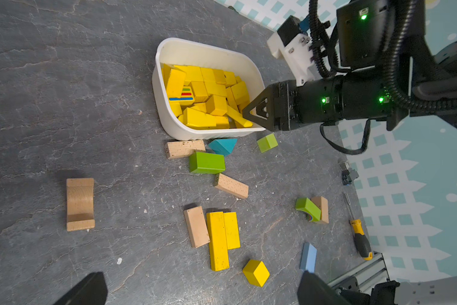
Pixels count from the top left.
Left or right: where is the yellow block at <214, 217> relative to the jaws? Answer: right
